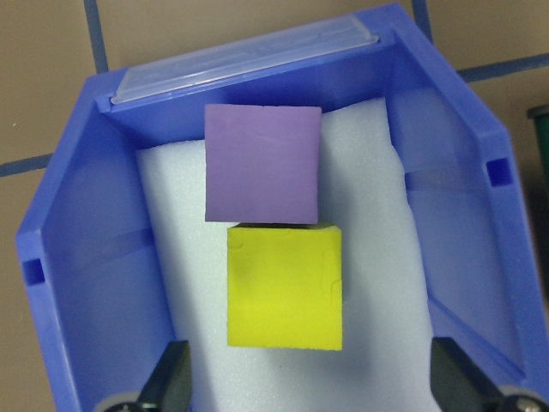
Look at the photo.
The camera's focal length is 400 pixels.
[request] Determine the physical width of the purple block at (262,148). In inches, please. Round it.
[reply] 2 in
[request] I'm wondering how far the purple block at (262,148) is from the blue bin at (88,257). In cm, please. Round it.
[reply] 10 cm
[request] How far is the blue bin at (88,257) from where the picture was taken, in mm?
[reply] 195 mm
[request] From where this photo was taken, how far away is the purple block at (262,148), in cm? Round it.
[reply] 20 cm
